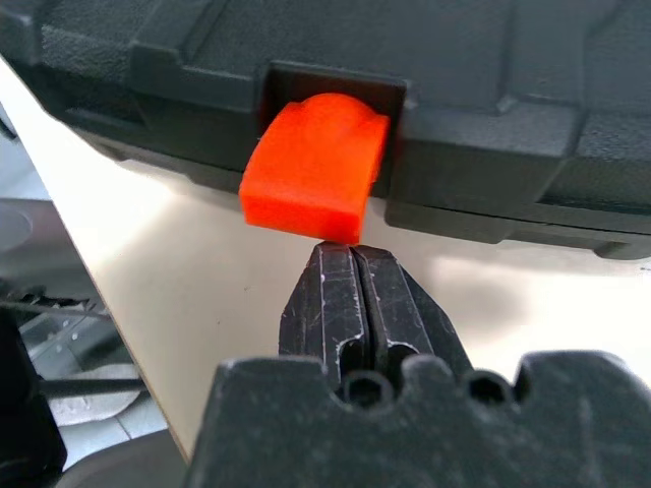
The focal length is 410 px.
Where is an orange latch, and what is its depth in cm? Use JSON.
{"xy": [312, 168], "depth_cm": 8.4}
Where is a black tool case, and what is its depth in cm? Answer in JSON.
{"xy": [516, 101], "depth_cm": 8.4}
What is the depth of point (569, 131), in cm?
8.2
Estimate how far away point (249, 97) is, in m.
0.09
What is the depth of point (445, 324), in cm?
7.0
